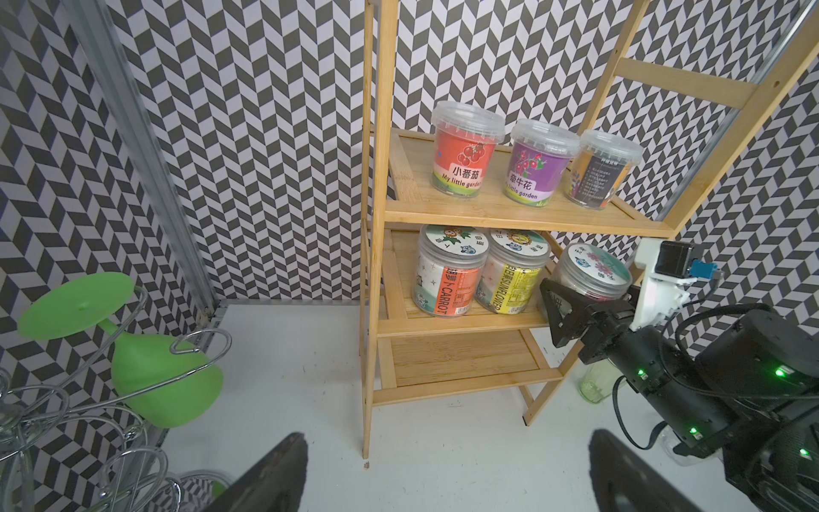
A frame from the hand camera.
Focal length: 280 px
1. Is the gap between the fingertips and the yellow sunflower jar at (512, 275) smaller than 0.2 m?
no
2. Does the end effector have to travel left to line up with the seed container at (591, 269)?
no
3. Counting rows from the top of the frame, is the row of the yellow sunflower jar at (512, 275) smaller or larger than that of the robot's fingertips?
smaller
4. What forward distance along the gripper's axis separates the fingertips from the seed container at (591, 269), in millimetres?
246 mm
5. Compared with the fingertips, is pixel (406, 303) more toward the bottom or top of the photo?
top
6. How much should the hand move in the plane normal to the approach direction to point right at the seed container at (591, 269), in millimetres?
right: 186 mm and down: 60 mm
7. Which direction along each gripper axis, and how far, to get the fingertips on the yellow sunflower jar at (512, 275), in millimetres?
right: 95 mm, down: 71 mm and forward: 252 mm
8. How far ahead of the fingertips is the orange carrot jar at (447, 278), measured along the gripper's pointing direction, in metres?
0.221 m
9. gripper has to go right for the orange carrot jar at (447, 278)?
yes
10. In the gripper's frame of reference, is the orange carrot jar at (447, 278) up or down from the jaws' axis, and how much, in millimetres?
down: 60 mm
